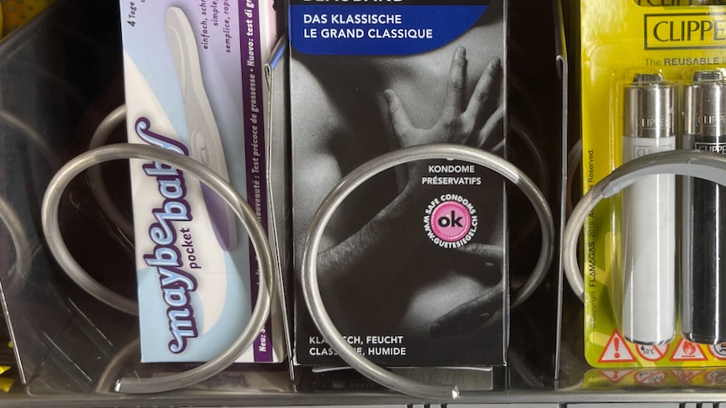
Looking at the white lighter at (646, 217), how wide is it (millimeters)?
Probably around 15 millimeters.
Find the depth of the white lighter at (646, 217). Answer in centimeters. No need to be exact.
I'd say 33 centimeters.
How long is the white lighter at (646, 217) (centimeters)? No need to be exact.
I'd guess 7 centimeters.
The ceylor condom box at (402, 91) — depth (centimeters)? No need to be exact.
That's 34 centimeters.
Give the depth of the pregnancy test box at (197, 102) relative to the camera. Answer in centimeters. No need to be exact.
Roughly 35 centimeters.
